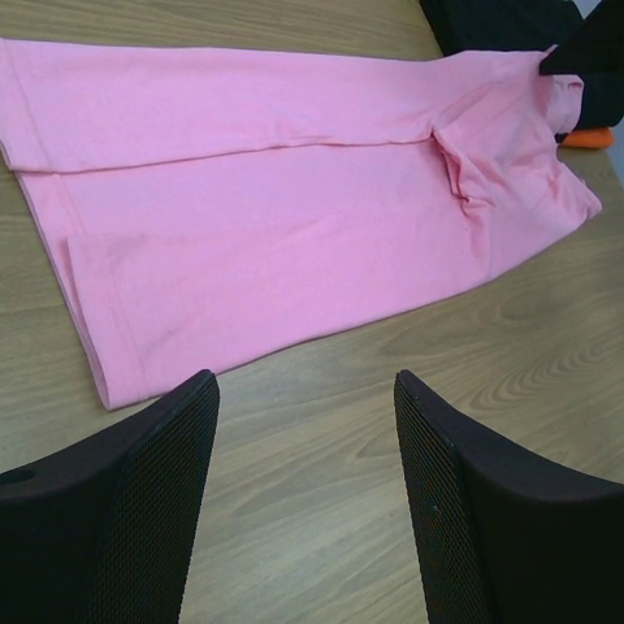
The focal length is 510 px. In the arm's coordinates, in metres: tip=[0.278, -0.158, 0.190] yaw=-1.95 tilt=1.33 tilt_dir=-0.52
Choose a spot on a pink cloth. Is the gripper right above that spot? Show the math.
Pink cloth: pixel (212, 247)
Spot straight below the gripper: (159, 454)
Error right in the picture ≈ 0.018 m
Error up in the picture ≈ 0.141 m
Picture right, in the arm's axes = (cos(yaw), sin(yaw)) = (cos(-1.95), sin(-1.95)) = (-0.370, -0.929)
Picture up, in the arm's axes = (-sin(yaw), cos(yaw)) = (0.929, -0.370)
Move = error right · picture right + error up · picture up = 0.018 · (-0.370, -0.929) + 0.141 · (0.929, -0.370) = (0.124, -0.069) m
New position = tip + move = (0.278, -0.158) + (0.124, -0.069) = (0.402, -0.227) m
Length of the move = √(0.124² + (-0.069)²) = 0.142 m
Lined up (within 0.02 m)? 0.142 ≥ 0.02, so no
